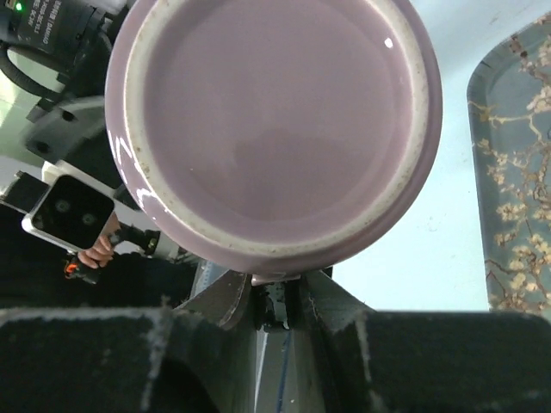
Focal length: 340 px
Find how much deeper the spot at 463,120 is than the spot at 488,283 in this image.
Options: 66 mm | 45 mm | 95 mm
95 mm

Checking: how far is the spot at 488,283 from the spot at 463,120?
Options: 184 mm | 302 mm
184 mm

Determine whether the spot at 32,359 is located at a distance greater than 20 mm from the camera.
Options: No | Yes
Yes

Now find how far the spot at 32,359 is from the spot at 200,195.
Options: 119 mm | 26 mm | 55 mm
55 mm

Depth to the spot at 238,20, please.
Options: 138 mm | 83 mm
83 mm

